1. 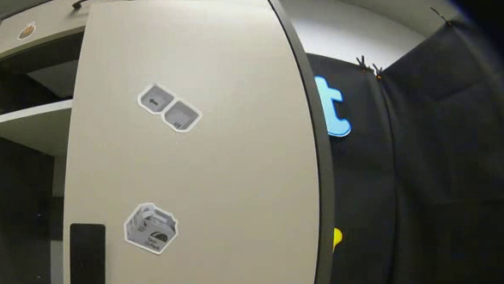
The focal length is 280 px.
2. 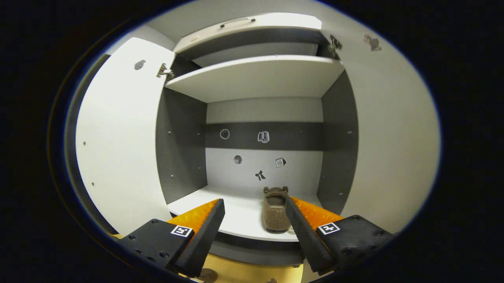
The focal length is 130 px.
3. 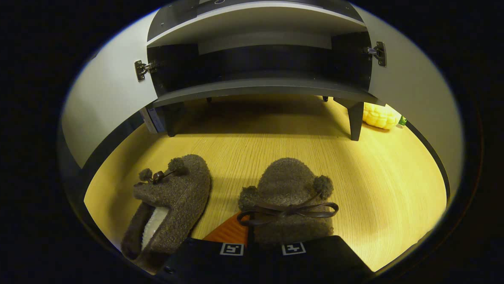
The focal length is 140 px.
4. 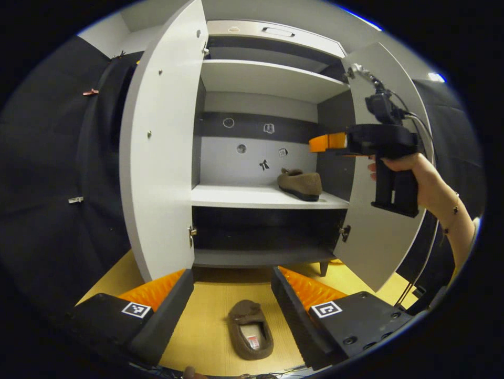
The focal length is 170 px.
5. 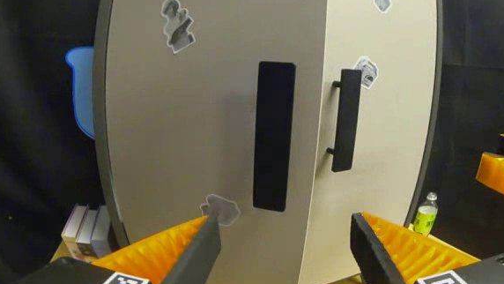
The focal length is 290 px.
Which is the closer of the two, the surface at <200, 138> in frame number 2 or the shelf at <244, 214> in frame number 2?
The shelf at <244, 214> in frame number 2

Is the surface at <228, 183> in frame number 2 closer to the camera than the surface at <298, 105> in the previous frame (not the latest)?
Yes

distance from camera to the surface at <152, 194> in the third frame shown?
10.5 cm

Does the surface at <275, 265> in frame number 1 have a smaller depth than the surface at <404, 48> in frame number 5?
Yes

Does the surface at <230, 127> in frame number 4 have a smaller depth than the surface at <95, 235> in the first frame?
No

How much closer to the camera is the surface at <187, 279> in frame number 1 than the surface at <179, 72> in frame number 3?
14.3 cm

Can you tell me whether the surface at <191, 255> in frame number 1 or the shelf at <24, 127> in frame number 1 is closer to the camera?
The surface at <191, 255> in frame number 1

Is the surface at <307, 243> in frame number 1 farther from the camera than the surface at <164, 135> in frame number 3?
No

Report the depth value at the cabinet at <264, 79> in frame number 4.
47.3 cm

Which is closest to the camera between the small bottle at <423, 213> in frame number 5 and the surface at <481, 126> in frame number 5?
The small bottle at <423, 213> in frame number 5

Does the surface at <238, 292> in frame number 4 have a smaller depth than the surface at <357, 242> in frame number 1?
Yes

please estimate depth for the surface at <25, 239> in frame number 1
37.5 cm

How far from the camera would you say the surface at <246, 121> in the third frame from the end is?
36.3 cm

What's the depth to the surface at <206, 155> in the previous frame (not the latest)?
63.9 cm

